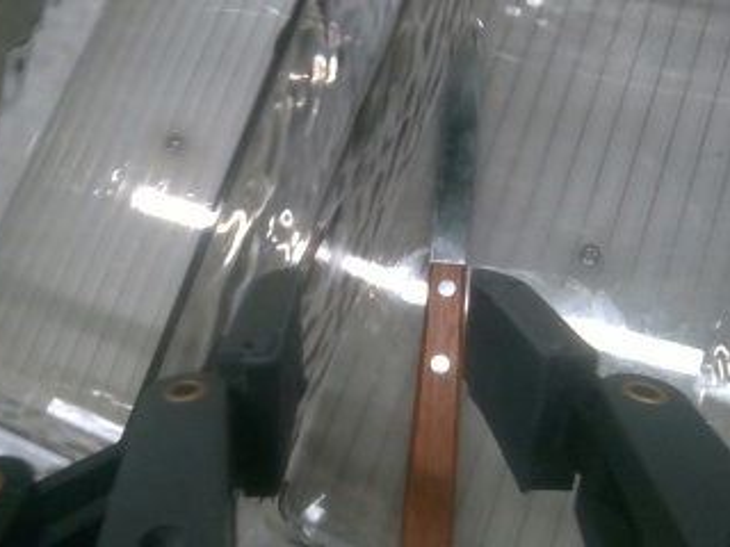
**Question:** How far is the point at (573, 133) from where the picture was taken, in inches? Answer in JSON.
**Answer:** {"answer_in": 8}

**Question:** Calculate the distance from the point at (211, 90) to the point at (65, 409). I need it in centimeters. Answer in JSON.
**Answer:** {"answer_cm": 15}

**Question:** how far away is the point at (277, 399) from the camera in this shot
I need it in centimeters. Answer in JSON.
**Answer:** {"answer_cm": 7}

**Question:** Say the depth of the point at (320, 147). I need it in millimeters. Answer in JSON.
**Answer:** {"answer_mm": 128}

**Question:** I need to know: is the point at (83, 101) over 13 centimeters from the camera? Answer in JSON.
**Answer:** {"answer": true}

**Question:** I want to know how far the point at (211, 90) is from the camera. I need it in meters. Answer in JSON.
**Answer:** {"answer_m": 0.23}

